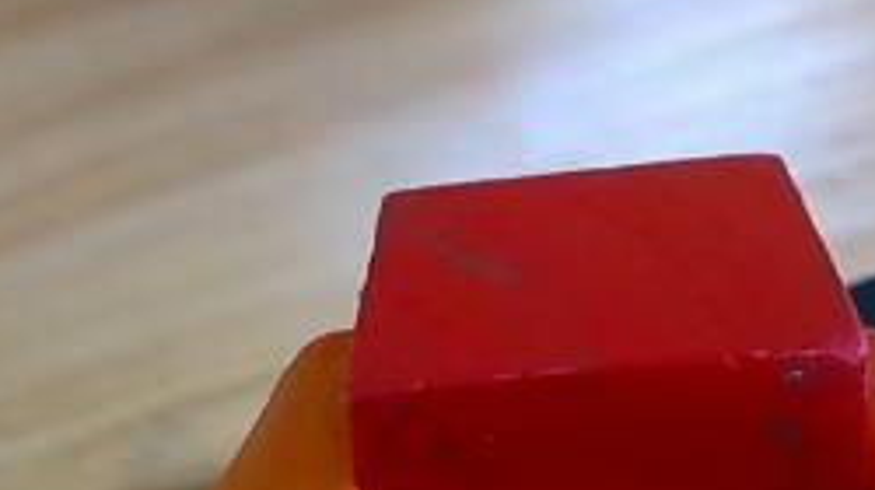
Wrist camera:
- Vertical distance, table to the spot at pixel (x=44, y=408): 0.0 cm
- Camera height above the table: 25.6 cm
